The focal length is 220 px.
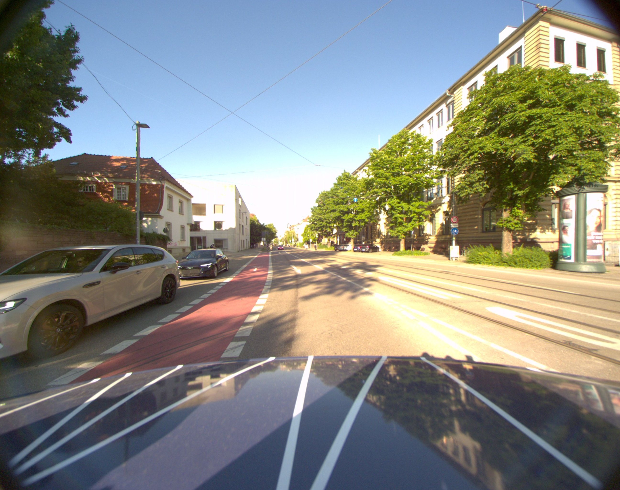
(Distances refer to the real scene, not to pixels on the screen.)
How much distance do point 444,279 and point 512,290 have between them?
265 centimetres

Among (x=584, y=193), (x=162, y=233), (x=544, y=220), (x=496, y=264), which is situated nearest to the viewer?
(x=584, y=193)

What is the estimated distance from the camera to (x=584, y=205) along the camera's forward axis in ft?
35.8

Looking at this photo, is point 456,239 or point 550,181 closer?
point 550,181

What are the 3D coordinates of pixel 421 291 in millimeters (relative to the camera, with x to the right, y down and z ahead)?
(3696, 1482, 7297)

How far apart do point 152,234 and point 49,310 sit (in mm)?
18449

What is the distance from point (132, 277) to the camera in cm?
485

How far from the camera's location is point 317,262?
19.1m

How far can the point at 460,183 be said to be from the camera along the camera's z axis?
1373 cm

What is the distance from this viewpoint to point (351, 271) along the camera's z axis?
12906 millimetres

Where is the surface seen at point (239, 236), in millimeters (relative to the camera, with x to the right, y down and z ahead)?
(-15779, -2361, 47618)

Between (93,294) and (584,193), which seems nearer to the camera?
(93,294)

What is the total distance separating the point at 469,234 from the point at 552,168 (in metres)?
13.1

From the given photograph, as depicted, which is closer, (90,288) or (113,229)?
(90,288)

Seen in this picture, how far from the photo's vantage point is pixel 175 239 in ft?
82.1

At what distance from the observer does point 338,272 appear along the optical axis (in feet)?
40.2

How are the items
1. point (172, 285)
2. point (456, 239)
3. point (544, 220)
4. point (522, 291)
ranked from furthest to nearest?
point (456, 239)
point (544, 220)
point (522, 291)
point (172, 285)

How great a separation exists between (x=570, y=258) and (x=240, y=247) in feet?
161

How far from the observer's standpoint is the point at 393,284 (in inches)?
339

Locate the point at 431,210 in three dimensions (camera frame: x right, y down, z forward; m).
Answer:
(15.99, -4.86, 28.97)

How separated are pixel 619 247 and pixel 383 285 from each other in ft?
63.6

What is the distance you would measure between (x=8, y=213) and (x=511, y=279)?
24.1 m

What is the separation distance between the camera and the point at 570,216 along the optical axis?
445 inches
